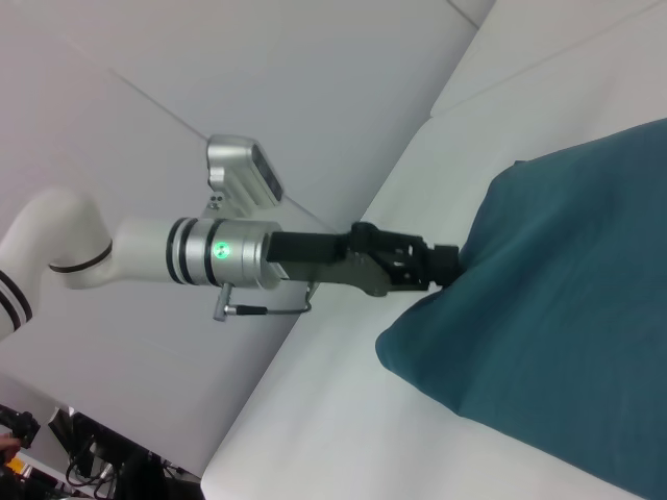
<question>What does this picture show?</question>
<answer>A white robot arm with a black gripper is at the edge of a dark teal cloth on a white surface.</answer>
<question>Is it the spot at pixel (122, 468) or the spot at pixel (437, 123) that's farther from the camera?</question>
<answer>The spot at pixel (122, 468).</answer>
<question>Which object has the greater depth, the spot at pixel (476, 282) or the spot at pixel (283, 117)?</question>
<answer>The spot at pixel (283, 117).</answer>
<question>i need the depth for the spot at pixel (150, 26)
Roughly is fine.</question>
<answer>0.87 meters.</answer>
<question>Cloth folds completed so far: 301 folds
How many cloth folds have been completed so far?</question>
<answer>301 folds</answer>
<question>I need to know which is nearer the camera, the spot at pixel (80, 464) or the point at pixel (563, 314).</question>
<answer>The point at pixel (563, 314).</answer>
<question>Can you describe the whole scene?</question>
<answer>A white robot arm with black bands and a glowing green light reaches in from the left, its black gripper at the edge of a dark teal cloth. The cloth lies on a white surface and runs off the right side of the view. A plain pale backdrop fills the upper left, with dark equipment and cables in the bottom left corner.</answer>
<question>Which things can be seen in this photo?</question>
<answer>A white robot arm with a black gripper and a mounted camera, a dark teal cloth, a white surface, and some dark equipment and cables in the lower left corner.</answer>
